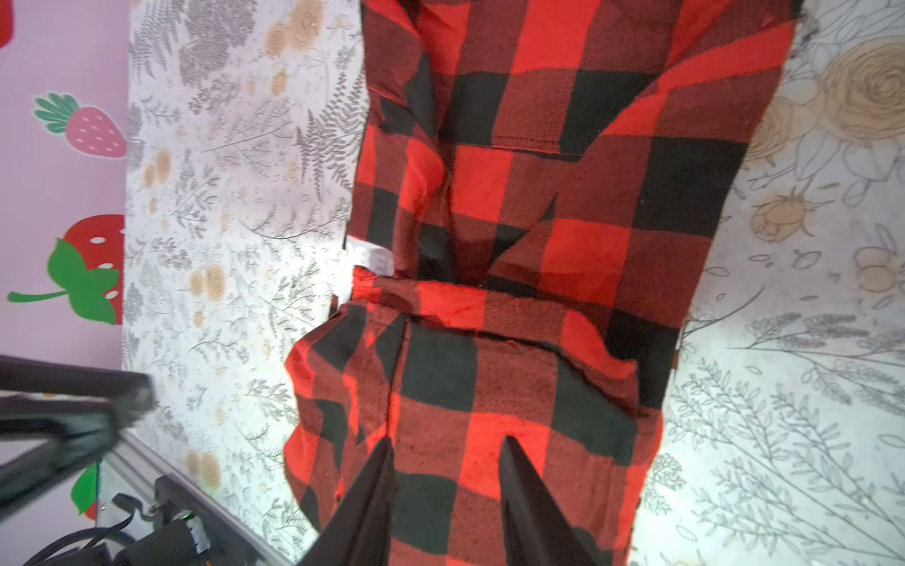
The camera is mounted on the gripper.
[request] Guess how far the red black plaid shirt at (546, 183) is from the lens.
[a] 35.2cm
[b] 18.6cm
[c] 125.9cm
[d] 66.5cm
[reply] [b] 18.6cm
